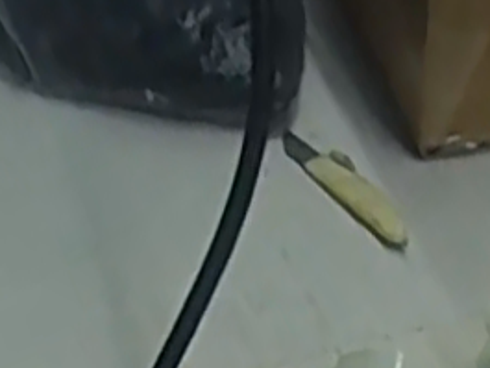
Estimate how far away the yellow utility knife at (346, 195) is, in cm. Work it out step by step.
Edges: (286, 130), (406, 245)
True size parallel to the image plane ≈ 5.8 cm
Size in pixels = √((406 − 286)² + (245 − 130)²) = 166 px
Focal length ≈ 1190 px
Distance = focal length × true size / size in pixels = 1190 × 5.8 / 166 = 41.6 cm
